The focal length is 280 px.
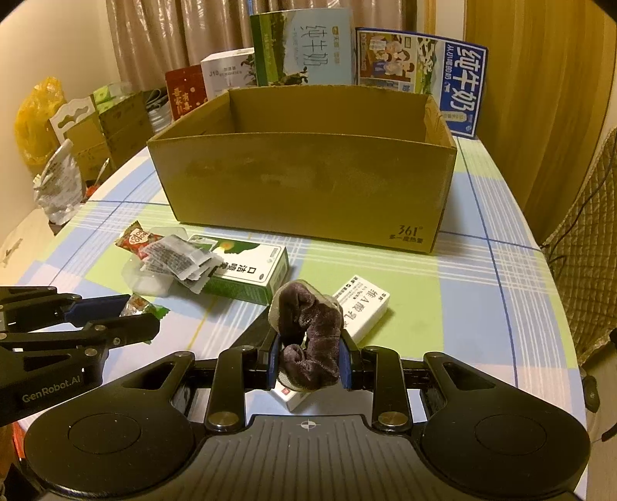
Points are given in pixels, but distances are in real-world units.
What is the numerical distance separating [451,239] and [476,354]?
15.3 cm

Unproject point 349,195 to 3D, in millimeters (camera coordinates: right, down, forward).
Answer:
(41, -70, 275)

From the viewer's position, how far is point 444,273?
0.286 meters

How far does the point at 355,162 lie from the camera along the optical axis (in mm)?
245

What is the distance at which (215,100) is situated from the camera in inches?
15.16

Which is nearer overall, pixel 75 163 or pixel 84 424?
pixel 84 424

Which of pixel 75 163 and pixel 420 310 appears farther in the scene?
pixel 75 163

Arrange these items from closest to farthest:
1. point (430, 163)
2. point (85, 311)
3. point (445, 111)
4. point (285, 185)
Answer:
point (85, 311) → point (430, 163) → point (285, 185) → point (445, 111)

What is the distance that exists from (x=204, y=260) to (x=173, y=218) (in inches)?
7.46

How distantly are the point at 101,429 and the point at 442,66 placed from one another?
673 millimetres

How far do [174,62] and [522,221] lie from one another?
178.5 centimetres

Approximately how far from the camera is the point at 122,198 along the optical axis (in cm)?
44.6

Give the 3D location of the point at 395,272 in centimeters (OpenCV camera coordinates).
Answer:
(9.2, 0.5, 29.2)

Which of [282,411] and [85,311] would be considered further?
[282,411]

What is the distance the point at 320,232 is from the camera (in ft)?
1.055

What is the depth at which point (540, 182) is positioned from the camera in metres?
0.626

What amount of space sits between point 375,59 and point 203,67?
14.96 inches

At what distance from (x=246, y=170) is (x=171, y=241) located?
0.345ft

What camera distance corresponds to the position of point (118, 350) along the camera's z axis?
235mm

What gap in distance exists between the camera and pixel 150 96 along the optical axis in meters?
1.240

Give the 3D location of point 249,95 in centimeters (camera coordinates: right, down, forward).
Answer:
(-9.5, -28.4, 41.1)

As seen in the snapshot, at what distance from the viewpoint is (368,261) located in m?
0.305

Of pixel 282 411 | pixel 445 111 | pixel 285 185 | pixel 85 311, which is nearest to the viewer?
pixel 85 311
